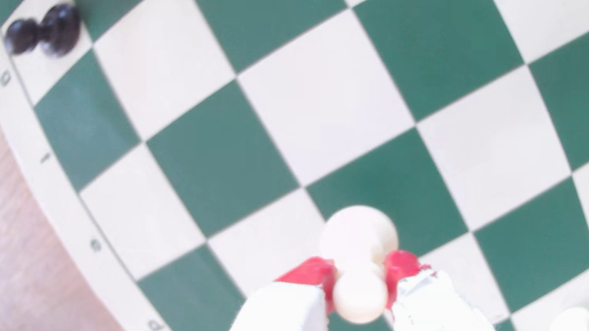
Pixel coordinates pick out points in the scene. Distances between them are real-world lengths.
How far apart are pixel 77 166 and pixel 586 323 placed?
0.189 m

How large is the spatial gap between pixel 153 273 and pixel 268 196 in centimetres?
5.3

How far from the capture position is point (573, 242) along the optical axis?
0.133 m

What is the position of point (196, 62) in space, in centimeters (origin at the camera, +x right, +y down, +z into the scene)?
(-2.9, -3.0, 13.6)

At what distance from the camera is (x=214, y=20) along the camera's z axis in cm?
13.2

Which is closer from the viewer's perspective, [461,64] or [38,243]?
[461,64]

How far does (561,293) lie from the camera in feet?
0.455

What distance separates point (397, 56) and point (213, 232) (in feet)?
0.255

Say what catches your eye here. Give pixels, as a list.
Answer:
- pawn (358, 261)

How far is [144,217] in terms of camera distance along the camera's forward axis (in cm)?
15.3

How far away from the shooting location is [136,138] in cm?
14.6

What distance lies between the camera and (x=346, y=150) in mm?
136

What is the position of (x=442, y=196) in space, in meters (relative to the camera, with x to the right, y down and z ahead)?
(0.043, 0.009, 0.136)

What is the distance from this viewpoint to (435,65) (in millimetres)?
126

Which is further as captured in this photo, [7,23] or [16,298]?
[16,298]

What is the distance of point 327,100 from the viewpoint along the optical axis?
13.3 centimetres

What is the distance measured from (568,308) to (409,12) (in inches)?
4.52
